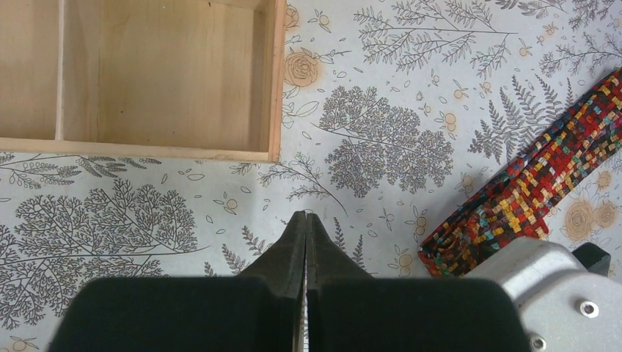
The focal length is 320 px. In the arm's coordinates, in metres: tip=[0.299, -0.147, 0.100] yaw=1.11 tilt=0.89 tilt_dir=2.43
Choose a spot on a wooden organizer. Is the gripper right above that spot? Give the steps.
Wooden organizer: pixel (152, 81)
Going straight down, the gripper lands at: (273, 201)
Error right in the image ≈ -0.083 m
Error up in the image ≈ 0.083 m
Image right, in the arm's axes = (cos(yaw), sin(yaw)) = (cos(1.11), sin(1.11)) = (0.445, 0.896)
Image up, in the arm's axes = (-sin(yaw), cos(yaw)) = (-0.896, 0.445)
Move = error right × image right + error up × image up = -0.083 × (0.445, 0.896) + 0.083 × (-0.896, 0.445) = (-0.111, -0.037) m
New position = tip + move = (0.299, -0.147) + (-0.111, -0.037) = (0.188, -0.184) m
Distance to move = √((-0.111)² + (-0.037)²) = 0.117 m
Lined up (within 0.02 m)? 0.117 ≥ 0.02, so no
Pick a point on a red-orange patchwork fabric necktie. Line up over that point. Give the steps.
Red-orange patchwork fabric necktie: pixel (499, 215)
Going straight down, the gripper lands at: (273, 201)
Error right in the image ≈ 0.178 m
Error up in the image ≈ -0.013 m
Image right, in the arm's axes = (cos(yaw), sin(yaw)) = (cos(1.11), sin(1.11)) = (0.445, 0.896)
Image up, in the arm's axes = (-sin(yaw), cos(yaw)) = (-0.896, 0.445)
Move = error right × image right + error up × image up = 0.178 × (0.445, 0.896) + (-0.013) × (-0.896, 0.445) = (0.091, 0.154) m
New position = tip + move = (0.299, -0.147) + (0.091, 0.154) = (0.390, 0.007) m
Distance to move = √(0.091² + 0.154²) = 0.179 m
Already lined up (within 0.02 m)? 0.179 ≥ 0.02, so no
